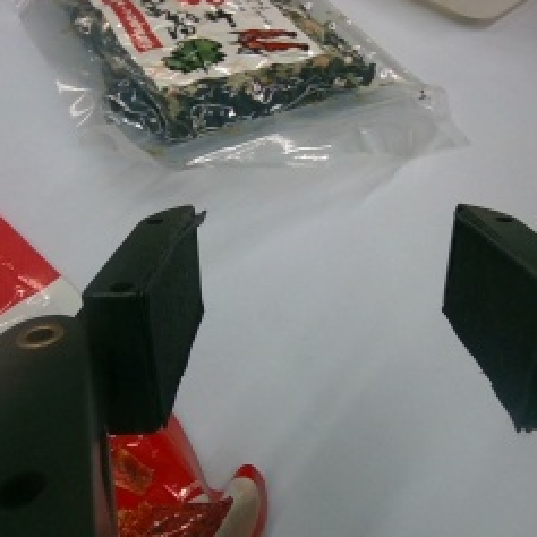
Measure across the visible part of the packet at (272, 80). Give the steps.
Actual size ≈ 18.8 cm
Opposite edges: (57, 80), (418, 80)
Size in pixels = 418 - 57 = 361 px
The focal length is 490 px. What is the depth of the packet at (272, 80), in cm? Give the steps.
Depth = focal length · actual size / size in pixels = 490 · 18.8 / 361 = 25.5 cm
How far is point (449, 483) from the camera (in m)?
0.157
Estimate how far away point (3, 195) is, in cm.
20.6
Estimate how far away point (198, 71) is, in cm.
24.6
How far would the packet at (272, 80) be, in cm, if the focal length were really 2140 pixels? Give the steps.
Depth = focal length · actual size / size in pixels = 2140 · 18.8 / 361 = 111.4 cm
